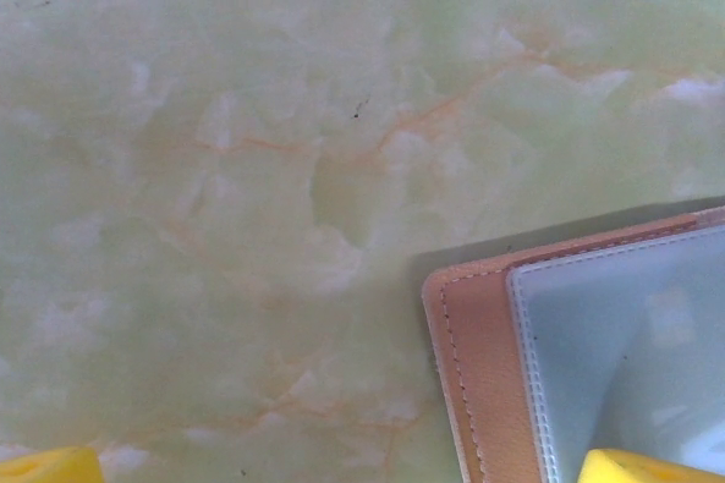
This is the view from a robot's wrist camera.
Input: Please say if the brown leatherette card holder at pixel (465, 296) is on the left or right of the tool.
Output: Right
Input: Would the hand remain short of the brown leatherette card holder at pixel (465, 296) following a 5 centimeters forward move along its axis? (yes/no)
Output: No
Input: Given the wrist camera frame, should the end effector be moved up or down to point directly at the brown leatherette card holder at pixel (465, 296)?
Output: Up
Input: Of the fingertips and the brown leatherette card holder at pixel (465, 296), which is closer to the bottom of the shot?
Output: The fingertips
